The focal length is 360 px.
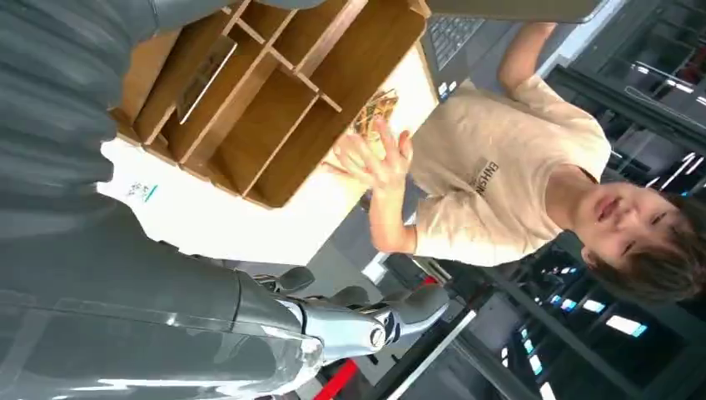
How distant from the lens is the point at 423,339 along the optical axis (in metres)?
0.98

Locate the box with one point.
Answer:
[284,100]

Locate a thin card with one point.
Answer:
(201,79)
